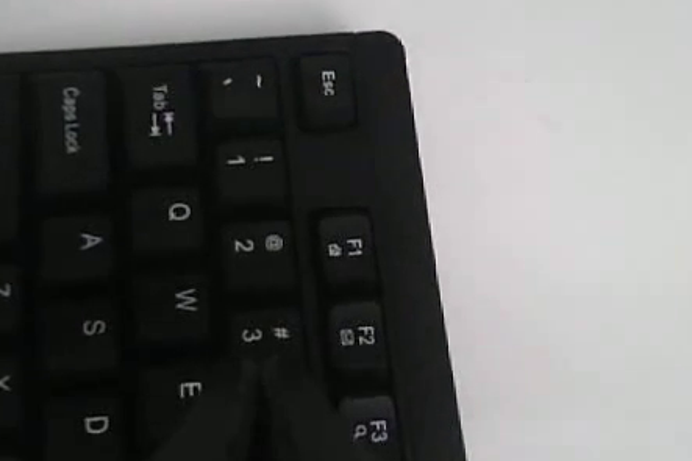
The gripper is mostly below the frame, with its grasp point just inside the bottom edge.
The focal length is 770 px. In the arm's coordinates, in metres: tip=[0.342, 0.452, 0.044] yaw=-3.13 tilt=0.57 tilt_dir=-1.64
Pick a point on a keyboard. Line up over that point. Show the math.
Keyboard: at (25, 247)
Going straight down, the gripper lands at: (237, 440)
Gap right in the image ≈ -0.047 m
Gap up in the image ≈ 0.040 m
Image right, in the arm's axes = (cos(yaw), sin(yaw)) = (cos(-3.13), sin(-3.13)) = (-1.000, -0.012)
Image up, in the arm's axes = (-sin(yaw), cos(yaw)) = (0.012, -1.000)
Move = gap right * image right + gap up * image up = -0.047 * (-1.000, -0.012) + 0.040 * (0.012, -1.000) = (0.047, -0.039) m
Goal = tip + move = (0.342, 0.452) + (0.047, -0.039) = (0.389, 0.413) m
Length of the move = sqrt(0.047^2 + (-0.039)^2) = 0.061 m
Lined up to begin with (within 0.02 m)? 0.061 >= 0.02, so no
